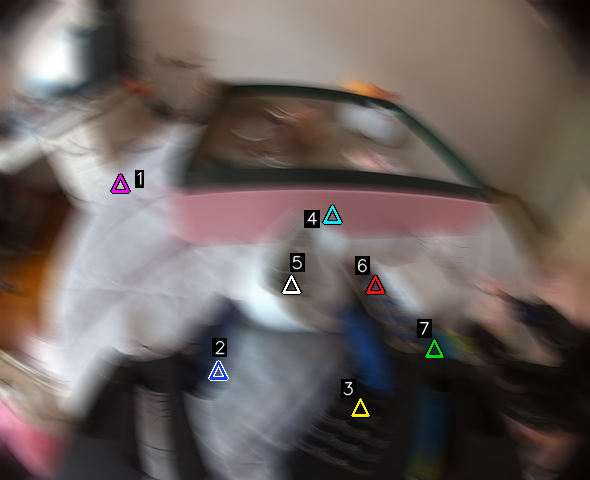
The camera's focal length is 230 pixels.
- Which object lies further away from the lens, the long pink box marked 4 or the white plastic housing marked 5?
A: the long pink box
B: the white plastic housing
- A
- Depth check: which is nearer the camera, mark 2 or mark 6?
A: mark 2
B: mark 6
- A
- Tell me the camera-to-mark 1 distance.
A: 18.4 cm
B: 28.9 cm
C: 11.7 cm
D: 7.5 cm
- A
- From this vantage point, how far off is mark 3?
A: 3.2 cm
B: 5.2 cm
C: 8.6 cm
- C
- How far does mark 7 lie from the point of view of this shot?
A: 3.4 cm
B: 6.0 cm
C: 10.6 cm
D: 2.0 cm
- C
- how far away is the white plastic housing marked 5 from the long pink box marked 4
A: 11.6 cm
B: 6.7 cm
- B
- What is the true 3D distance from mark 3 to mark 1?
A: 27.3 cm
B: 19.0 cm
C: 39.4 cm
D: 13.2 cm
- A
